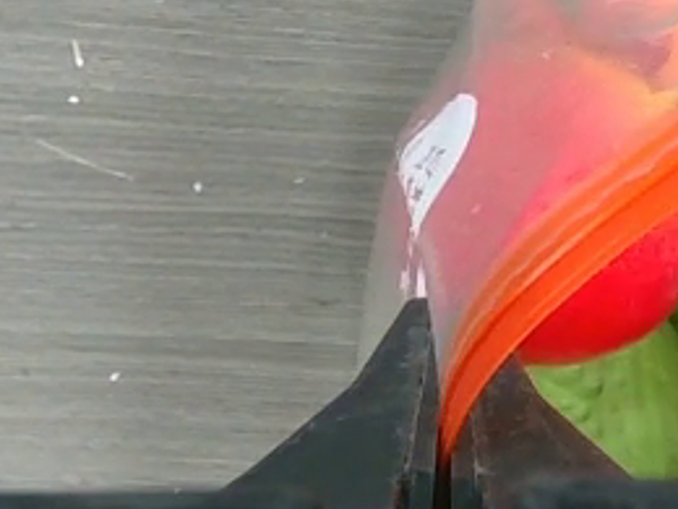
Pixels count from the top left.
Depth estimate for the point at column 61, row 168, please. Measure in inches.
14.9 inches.
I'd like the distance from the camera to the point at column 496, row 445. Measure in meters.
0.093 meters.
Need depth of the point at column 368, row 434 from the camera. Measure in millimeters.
97 millimeters.
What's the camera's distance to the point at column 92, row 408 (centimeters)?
36.7 centimeters.
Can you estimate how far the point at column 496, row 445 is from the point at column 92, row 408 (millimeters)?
293 millimeters.
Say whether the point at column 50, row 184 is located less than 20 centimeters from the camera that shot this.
No.
